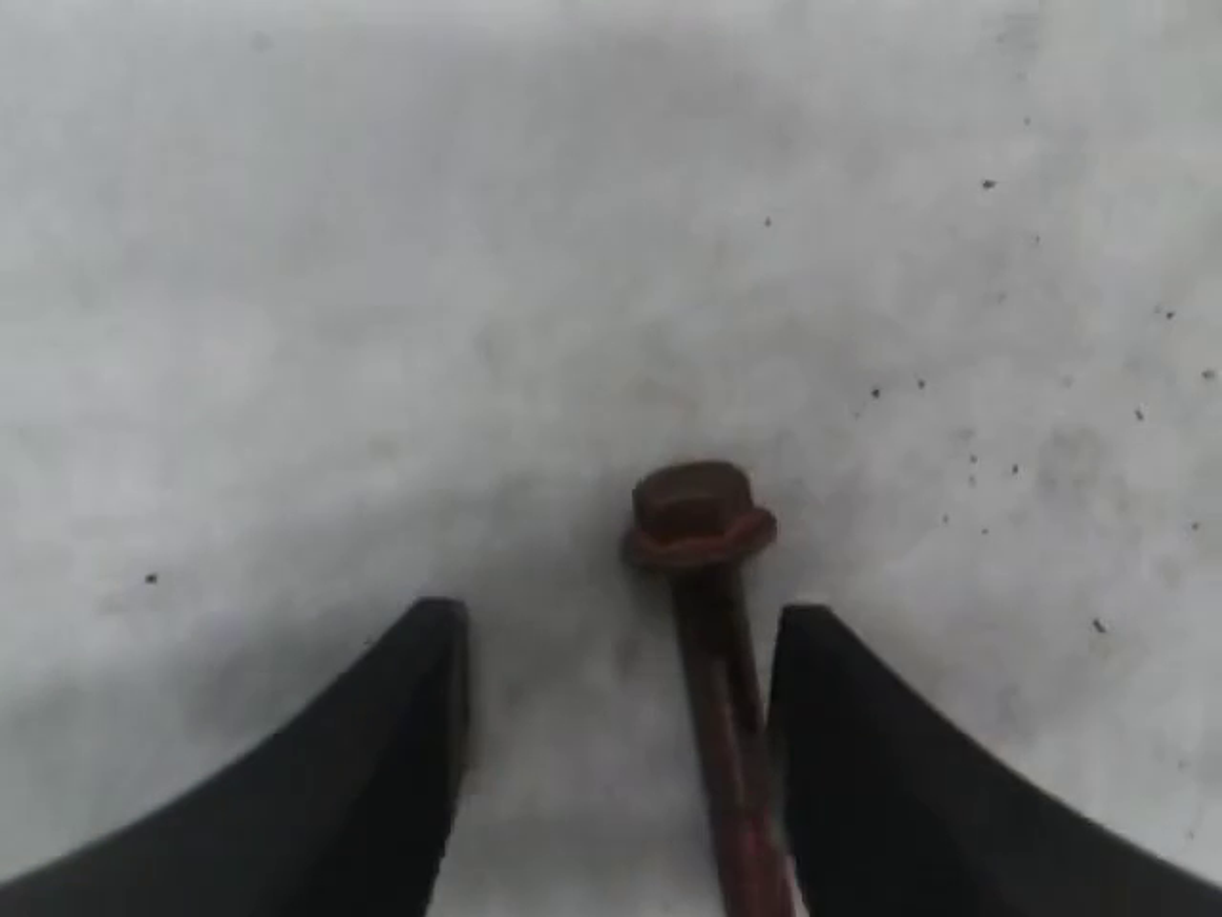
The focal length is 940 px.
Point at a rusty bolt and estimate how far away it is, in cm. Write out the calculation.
Location: (730, 726)
Opposite edges: (696, 463), (714, 860)
Apparent size = √((714 - 696)² + (860 - 463)²) = 397 px
True size ≈ 5.9 cm
Depth = focal length · true size / apparent size = 940 · 5.9 / 397 = 14.0 cm
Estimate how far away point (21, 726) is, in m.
0.11
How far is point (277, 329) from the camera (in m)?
0.12
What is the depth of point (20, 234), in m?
0.11
